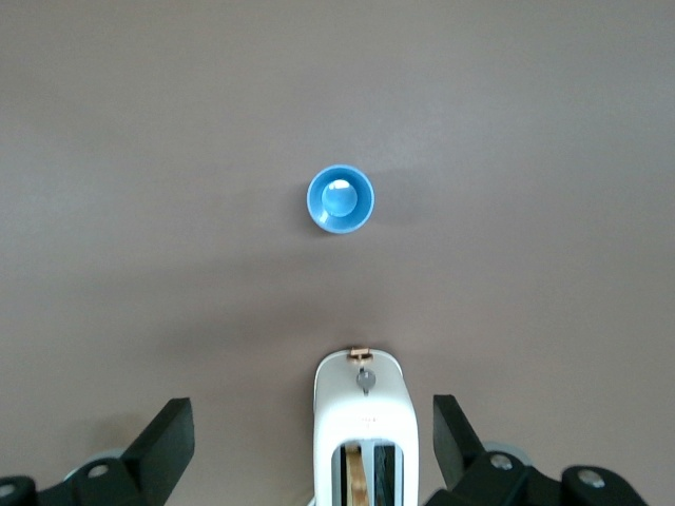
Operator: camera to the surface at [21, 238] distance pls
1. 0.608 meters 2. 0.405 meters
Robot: 1. 0.608 meters
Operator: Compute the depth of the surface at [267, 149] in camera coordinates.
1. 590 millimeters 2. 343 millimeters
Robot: 1. 590 millimeters
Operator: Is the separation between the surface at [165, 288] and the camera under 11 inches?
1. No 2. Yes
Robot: 1. No
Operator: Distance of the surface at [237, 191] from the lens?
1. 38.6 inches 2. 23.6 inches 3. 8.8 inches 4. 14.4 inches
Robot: 2. 23.6 inches
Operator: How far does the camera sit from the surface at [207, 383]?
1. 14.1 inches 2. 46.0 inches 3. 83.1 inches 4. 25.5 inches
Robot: 4. 25.5 inches
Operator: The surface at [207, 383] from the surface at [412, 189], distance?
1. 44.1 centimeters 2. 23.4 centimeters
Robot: 1. 44.1 centimeters
